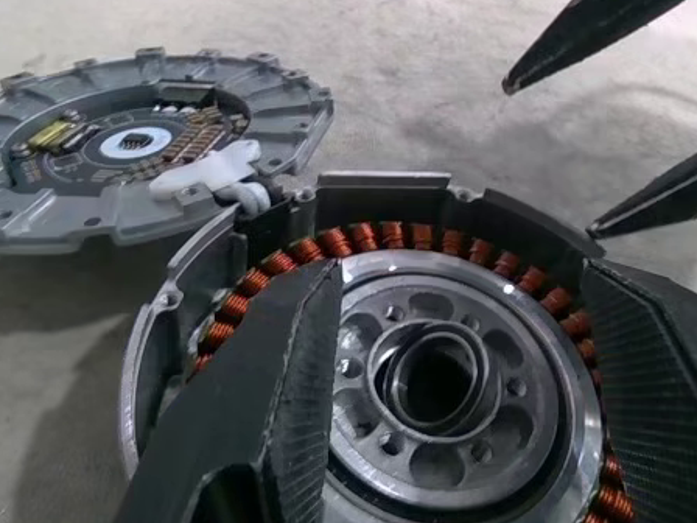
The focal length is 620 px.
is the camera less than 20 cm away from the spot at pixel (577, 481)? yes
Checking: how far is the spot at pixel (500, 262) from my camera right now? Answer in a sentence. Seen from the camera, the spot at pixel (500, 262) lies at a depth of 13.0 cm.
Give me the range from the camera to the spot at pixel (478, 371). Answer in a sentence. The estimated depth of the spot at pixel (478, 371) from the camera is 10.8 cm.
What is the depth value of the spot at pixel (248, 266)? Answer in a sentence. The spot at pixel (248, 266) is at a depth of 12.6 cm.
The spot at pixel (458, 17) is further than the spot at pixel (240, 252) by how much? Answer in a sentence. Relative to the spot at pixel (240, 252), the spot at pixel (458, 17) is further back by 12.5 cm.
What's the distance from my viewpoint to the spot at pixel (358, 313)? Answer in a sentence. The camera depth at the spot at pixel (358, 313) is 11.3 cm.
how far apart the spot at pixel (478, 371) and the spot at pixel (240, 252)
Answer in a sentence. A string stretched from the spot at pixel (478, 371) to the spot at pixel (240, 252) would measure 5.1 cm.
